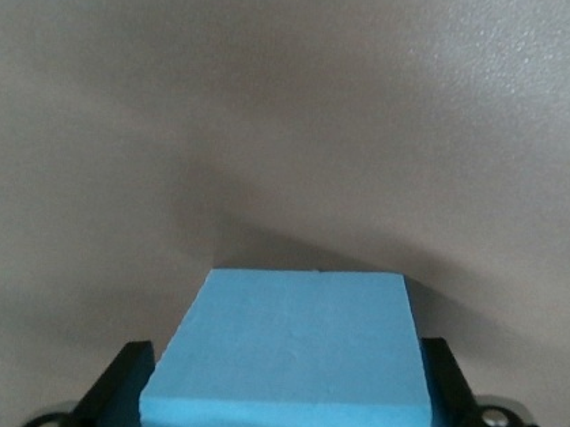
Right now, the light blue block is 0.056 m from the gripper tips.
